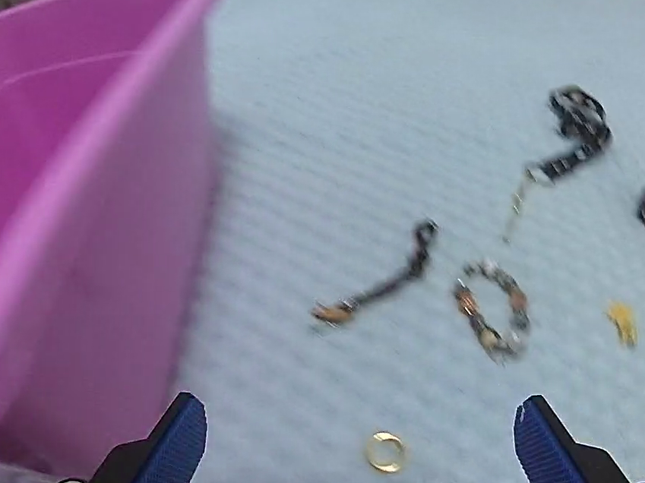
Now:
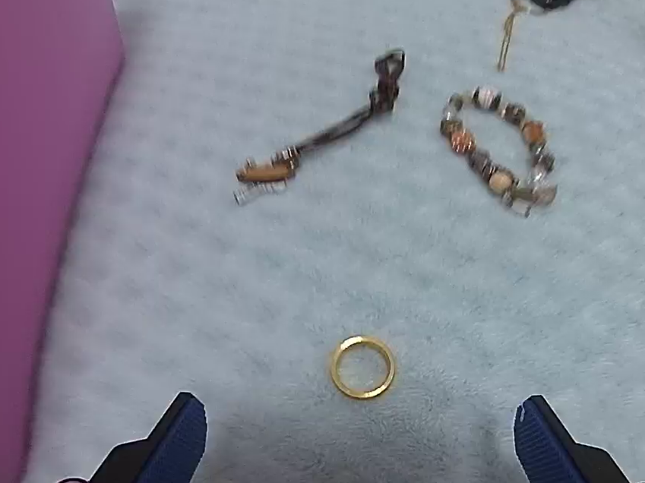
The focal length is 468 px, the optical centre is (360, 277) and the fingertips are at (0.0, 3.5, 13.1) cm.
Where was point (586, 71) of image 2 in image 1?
[570, 243]
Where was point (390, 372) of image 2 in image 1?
[402, 456]
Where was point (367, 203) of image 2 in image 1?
[399, 345]
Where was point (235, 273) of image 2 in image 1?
[310, 382]
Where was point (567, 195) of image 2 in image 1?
[534, 349]
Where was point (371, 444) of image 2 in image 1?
out of view
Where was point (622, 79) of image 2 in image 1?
[597, 249]
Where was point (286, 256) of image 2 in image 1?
[344, 375]
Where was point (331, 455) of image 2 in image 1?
out of view
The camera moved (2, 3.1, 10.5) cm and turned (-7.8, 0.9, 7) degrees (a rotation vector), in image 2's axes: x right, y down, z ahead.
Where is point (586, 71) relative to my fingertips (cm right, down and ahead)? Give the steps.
Match in image 1: (570, 243)
Lens distortion: too large to triangulate
Depth ≈ 24.4 cm
Right of the camera ≈ 14.0 cm
Down from the camera ≈ -12.8 cm
From the fingertips = (right, down, depth) − fingertips = (14.0, -12.8, 24.4) − (0.0, 3.5, 13.1) = (14.0, -16.3, 11.3) cm
If I closed now, would that point be between the fingertips? no
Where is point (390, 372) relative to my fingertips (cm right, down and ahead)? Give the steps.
Match in image 1: (402, 456)
Lens distortion: too large to triangulate
Depth ≈ 15.6 cm
Right of the camera = (x − centre x) × depth / focal length = (390 − 360) × 15.6 / 468 = 1.0 cm
Down from the camera = (y − centre y) × depth / focal length = (372 − 277) × 15.6 / 468 = 3.2 cm
From the fingertips = (right, down, depth) − fingertips = (1.0, 3.2, 15.6) − (0.0, 3.5, 13.1) = (1.0, -0.3, 2.5) cm
If I closed now, would that point be between the fingertips? no
